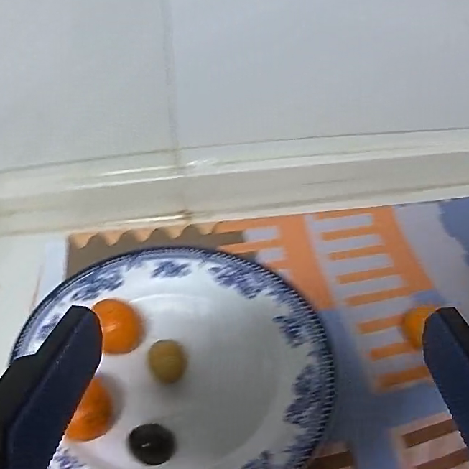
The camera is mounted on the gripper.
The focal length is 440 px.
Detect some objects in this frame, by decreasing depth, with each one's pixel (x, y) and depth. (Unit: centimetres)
- orange fruit: [412, 324], 27.9 cm
- orange fruit: [121, 327], 26.4 cm
- green fruit: [167, 361], 25.5 cm
- orange fruit: [93, 416], 21.4 cm
- black round fruit: [154, 444], 20.7 cm

